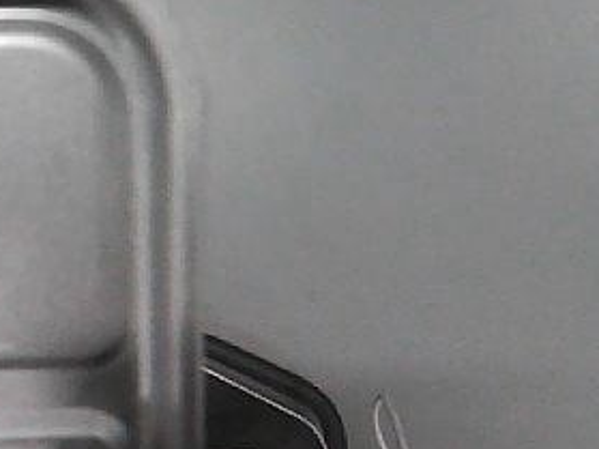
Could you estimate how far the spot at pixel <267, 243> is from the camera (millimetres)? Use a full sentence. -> From the lens, the spot at pixel <267, 243> is about 1047 mm away.
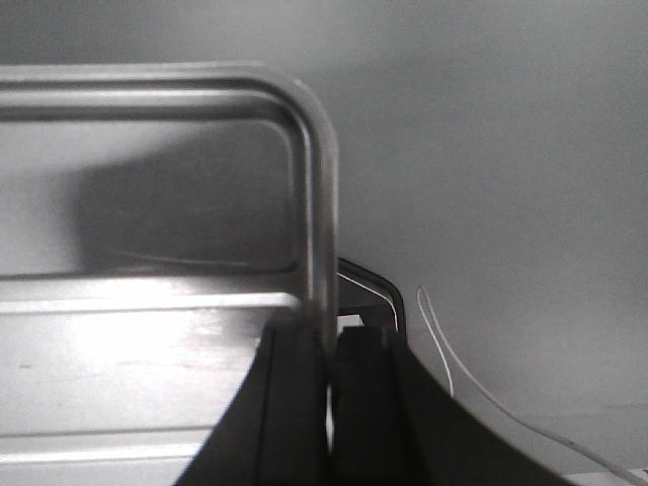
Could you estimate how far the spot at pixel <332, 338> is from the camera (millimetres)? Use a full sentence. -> From the lens, the spot at pixel <332, 338> is about 118 mm away.
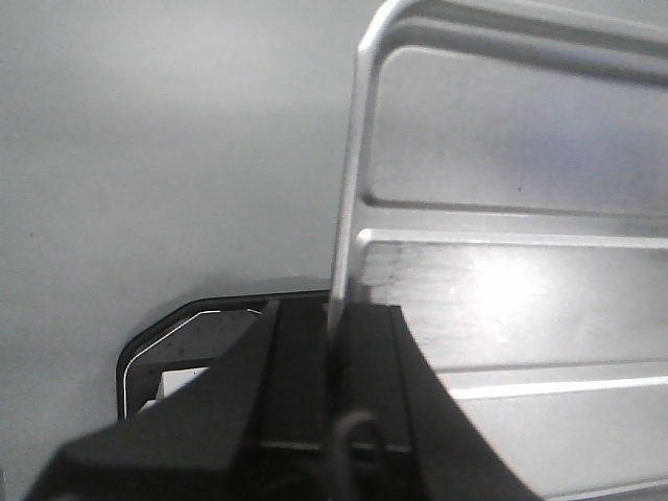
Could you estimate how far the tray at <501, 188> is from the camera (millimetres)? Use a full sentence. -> From the lens, the tray at <501, 188> is about 172 mm away.
